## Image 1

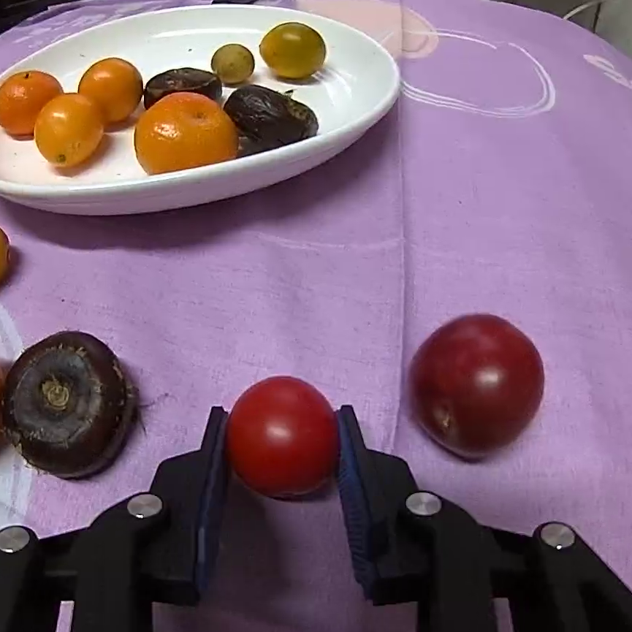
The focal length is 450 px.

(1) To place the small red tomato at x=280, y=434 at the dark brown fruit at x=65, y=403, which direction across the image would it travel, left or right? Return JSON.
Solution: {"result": "left"}
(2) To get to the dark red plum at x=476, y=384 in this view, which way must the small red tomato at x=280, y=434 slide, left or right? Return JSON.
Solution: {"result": "right"}
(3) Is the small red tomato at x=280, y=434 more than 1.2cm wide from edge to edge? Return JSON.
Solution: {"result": true}
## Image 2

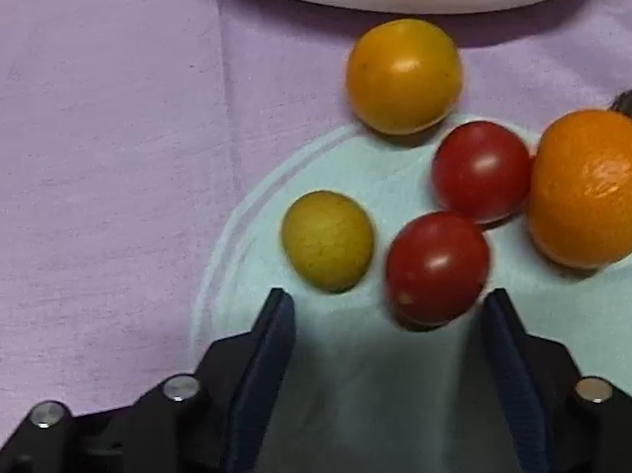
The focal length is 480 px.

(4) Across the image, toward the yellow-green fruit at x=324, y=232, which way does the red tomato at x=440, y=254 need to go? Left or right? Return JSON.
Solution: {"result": "left"}
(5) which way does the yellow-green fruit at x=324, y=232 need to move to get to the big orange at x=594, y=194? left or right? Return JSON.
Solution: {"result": "right"}
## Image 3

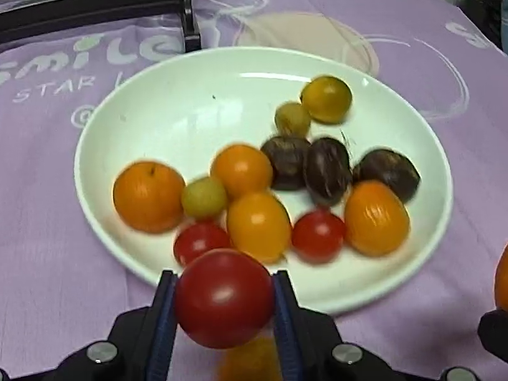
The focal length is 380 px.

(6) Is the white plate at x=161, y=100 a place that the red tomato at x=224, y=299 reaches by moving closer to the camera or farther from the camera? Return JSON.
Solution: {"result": "farther"}
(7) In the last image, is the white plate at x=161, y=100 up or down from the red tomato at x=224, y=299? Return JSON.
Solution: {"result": "up"}
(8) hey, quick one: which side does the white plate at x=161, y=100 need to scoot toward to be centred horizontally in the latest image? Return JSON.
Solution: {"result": "right"}
